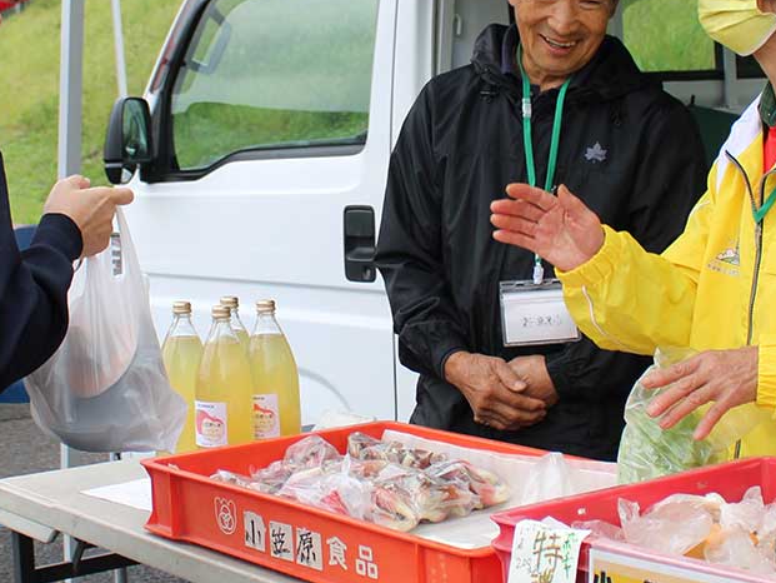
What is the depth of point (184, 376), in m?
2.674
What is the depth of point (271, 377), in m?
2.545
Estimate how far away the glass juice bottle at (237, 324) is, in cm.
255.1
